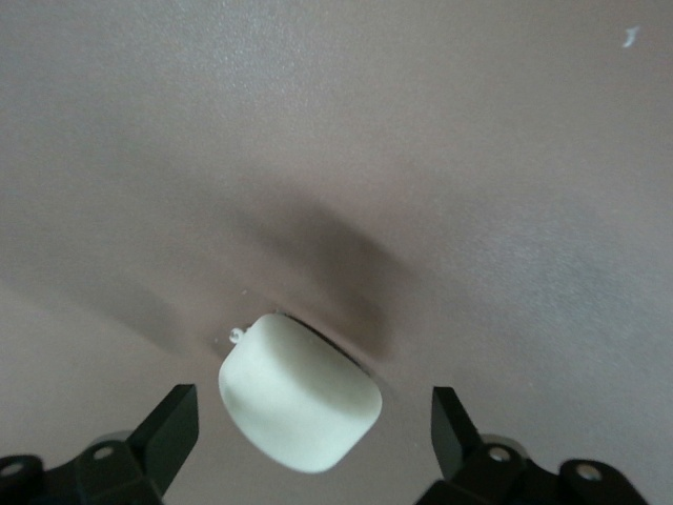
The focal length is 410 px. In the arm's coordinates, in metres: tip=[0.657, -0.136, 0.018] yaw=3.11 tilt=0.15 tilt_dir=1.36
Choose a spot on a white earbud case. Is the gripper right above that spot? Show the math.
White earbud case: pixel (299, 392)
Spot straight below the gripper: (314, 411)
Offset right in the image ≈ -0.005 m
Offset up in the image ≈ 0.016 m
Image right, in the arm's axes = (cos(yaw), sin(yaw)) = (cos(3.11), sin(3.11)) = (-1.000, 0.032)
Image up, in the arm's axes = (-sin(yaw), cos(yaw)) = (-0.032, -1.000)
Move = offset right × image right + offset up × image up = -0.005 × (-1.000, 0.032) + 0.016 × (-0.032, -1.000) = (0.004, -0.016) m
Target = tip + move = (0.657, -0.136) + (0.004, -0.016) = (0.661, -0.152) m
Length of the move = √(0.004² + (-0.016)²) = 0.016 m
Lined up (within 0.02 m)? 0.016 < 0.02, so yes
